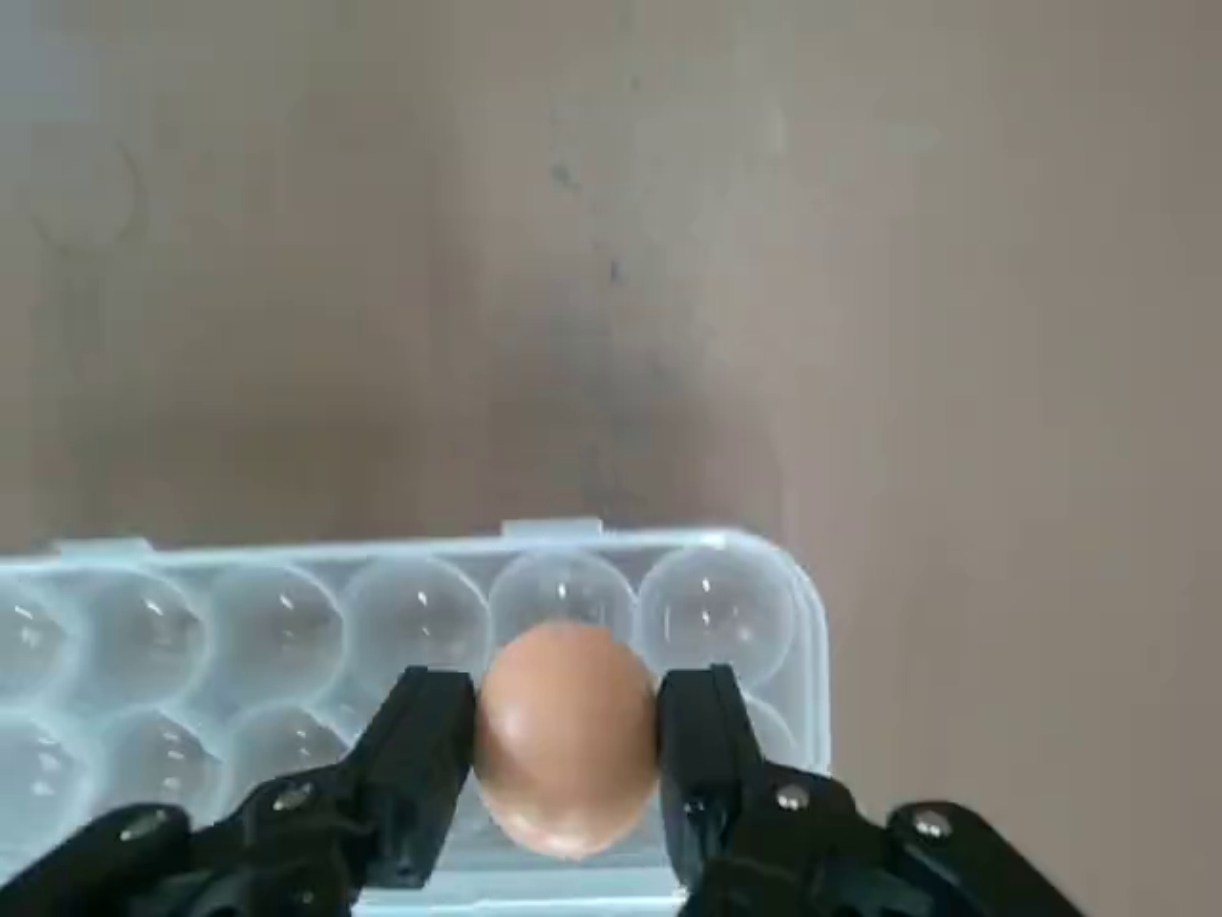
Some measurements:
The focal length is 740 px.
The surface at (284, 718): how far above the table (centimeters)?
2.1 centimeters

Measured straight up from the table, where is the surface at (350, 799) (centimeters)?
16.2 centimeters

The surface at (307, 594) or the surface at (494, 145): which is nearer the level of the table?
the surface at (494, 145)

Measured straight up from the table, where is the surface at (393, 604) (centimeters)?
1.9 centimeters

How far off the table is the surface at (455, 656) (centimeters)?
2.0 centimeters

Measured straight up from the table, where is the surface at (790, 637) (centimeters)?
2.8 centimeters

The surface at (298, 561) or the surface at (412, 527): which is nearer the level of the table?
the surface at (412, 527)

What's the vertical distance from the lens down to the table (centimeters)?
25.4 centimeters

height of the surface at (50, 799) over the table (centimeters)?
1.7 centimeters

